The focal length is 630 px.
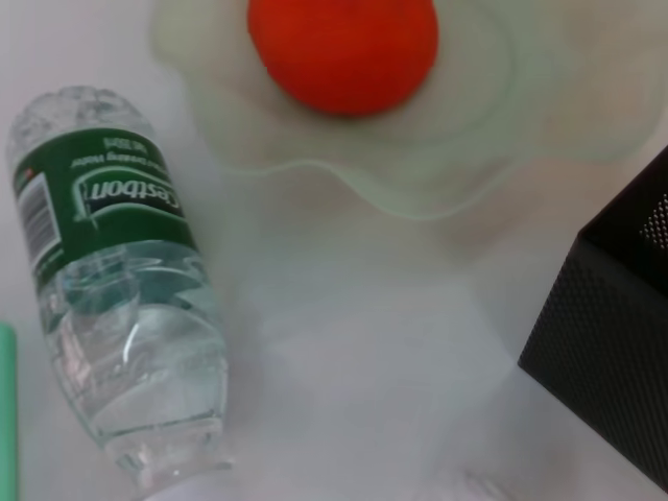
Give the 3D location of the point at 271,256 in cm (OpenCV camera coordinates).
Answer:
(-3.0, 0.2, 27.5)

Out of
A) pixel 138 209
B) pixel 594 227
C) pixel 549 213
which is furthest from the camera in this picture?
pixel 549 213

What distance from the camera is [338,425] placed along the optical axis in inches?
9.46

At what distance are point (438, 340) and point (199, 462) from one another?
10.0cm

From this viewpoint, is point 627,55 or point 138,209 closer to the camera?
point 138,209

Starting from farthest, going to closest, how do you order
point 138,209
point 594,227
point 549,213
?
point 549,213
point 138,209
point 594,227

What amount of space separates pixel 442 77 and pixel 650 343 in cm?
18.4

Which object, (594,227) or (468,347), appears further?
(468,347)

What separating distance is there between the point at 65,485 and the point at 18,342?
0.219 feet

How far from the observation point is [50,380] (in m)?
0.26

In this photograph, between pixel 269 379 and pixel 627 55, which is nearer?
pixel 269 379

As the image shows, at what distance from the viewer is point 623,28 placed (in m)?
0.29

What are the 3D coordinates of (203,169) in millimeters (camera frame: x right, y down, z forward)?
(-65, -39, 299)

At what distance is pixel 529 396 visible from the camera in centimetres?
23.5

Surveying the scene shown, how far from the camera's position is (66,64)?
338 mm

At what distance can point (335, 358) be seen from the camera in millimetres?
251

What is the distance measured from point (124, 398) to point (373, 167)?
145 millimetres

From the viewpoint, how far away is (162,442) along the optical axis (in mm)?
200

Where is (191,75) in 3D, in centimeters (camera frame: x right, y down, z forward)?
(-7.6, -9.0, 32.3)

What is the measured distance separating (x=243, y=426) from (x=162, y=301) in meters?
0.06

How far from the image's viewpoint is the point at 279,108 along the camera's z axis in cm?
30.7

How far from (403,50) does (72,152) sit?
0.460ft

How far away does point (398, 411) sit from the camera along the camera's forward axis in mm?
239
